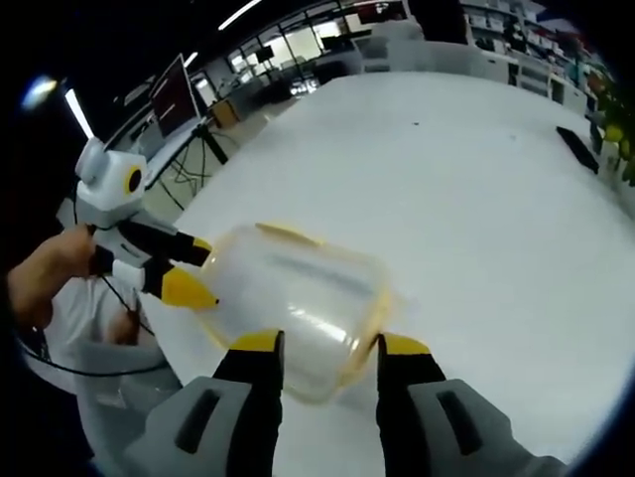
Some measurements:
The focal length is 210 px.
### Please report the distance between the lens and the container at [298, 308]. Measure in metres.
0.177 m

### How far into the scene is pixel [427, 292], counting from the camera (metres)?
0.178 m

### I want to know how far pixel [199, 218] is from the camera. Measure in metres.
0.405 m

